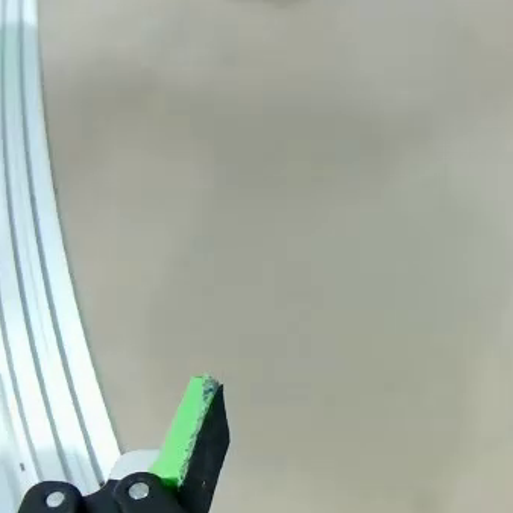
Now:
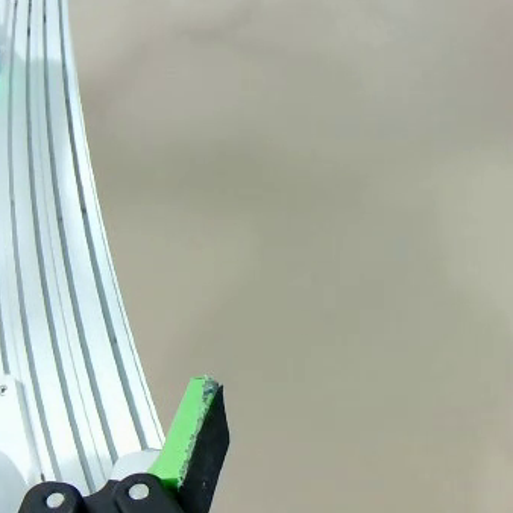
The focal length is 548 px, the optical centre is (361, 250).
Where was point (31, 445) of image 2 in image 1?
[10, 436]
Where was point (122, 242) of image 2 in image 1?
[84, 248]
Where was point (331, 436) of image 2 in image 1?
[288, 460]
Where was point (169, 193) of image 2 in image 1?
[131, 195]
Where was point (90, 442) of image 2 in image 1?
[66, 431]
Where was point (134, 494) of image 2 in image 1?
on the gripper
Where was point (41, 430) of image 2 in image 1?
[19, 418]
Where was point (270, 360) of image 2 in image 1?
[230, 380]
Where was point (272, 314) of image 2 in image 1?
[232, 332]
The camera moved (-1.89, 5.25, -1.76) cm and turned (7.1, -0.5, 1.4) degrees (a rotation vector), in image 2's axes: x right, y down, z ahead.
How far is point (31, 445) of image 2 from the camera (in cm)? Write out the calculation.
Same point in image 1: (10, 436)
Lens distortion: too large to triangulate
Depth by eye ≈ 40.5 cm
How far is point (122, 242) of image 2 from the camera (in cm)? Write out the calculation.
Same point in image 1: (84, 248)
Lens distortion: too large to triangulate
Depth by eye ≈ 36.2 cm
